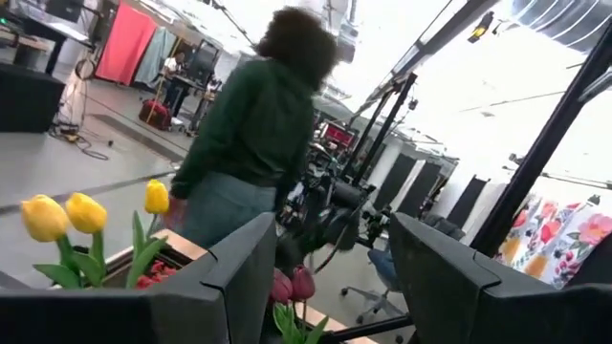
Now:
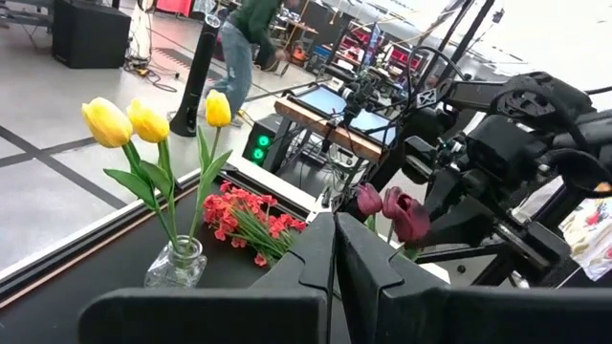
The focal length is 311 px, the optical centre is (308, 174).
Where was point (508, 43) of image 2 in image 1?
[423, 127]
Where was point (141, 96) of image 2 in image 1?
[66, 164]
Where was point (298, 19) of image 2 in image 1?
hidden
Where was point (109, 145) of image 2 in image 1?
[43, 240]
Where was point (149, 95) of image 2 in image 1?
[76, 162]
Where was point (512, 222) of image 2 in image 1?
moved
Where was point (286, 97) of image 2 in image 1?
hidden
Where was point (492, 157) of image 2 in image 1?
moved
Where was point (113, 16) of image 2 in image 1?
[44, 82]
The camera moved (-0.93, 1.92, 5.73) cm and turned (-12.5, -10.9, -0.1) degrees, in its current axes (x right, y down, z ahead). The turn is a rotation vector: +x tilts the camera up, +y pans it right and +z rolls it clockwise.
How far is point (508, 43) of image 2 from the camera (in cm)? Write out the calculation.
Same point in image 1: (423, 127)
Lens distortion: small
Corrected for the turn = (423, 127) rotated by (12.5, 10.9, 0.1) degrees = (507, 45)
Parallax in y = 45 - 43 = 2 px, too small to triangulate
Estimated depth ≈ 426.9 cm
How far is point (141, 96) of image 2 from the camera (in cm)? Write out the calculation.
Same point in image 1: (66, 164)
Lens distortion: small
Corrected for the turn = (66, 164) rotated by (12.5, 10.9, 0.1) degrees = (144, 99)
Parallax in x = 144 - 141 = 3 px, too small to triangulate
Estimated depth ≈ 304.9 cm
